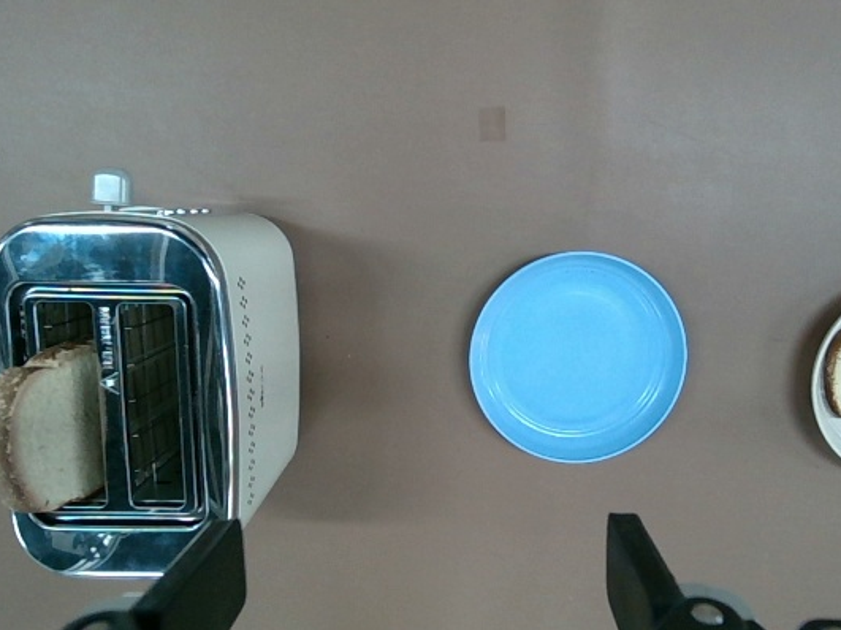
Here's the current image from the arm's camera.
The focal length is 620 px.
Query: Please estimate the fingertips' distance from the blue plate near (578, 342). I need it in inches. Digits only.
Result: 16.7
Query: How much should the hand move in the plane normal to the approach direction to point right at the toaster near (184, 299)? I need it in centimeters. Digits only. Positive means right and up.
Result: [-16.9, 4.2]
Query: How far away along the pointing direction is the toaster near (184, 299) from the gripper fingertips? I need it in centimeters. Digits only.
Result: 22.5
